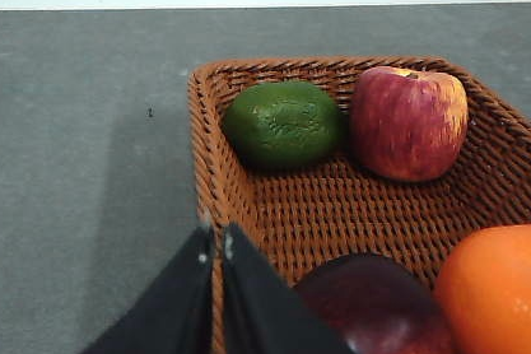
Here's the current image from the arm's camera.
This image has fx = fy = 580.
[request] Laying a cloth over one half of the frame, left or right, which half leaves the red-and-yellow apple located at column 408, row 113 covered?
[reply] Right.
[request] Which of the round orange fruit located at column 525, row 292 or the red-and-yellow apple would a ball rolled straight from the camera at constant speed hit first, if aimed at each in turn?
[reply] The round orange fruit.
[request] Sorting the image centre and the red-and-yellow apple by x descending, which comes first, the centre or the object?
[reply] The object.
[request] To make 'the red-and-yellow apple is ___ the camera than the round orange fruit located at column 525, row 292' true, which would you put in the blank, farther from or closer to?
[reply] Farther from.
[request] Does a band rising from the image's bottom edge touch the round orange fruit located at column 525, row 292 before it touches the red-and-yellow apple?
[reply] Yes.
